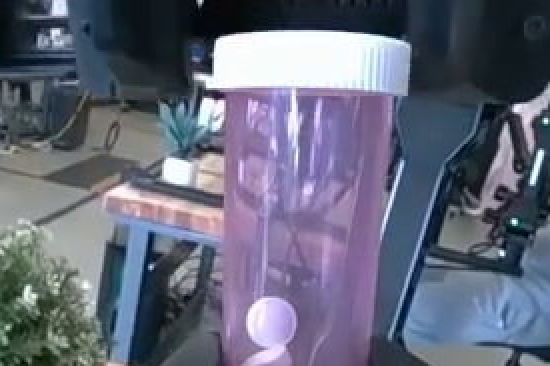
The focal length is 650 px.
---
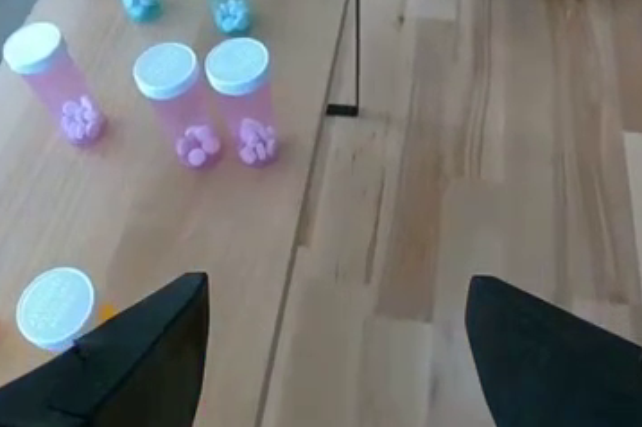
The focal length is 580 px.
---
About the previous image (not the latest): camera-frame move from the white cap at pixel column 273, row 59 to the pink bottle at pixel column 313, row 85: 5 mm right, 3 mm down and 0 mm back
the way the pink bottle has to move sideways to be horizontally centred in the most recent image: right.
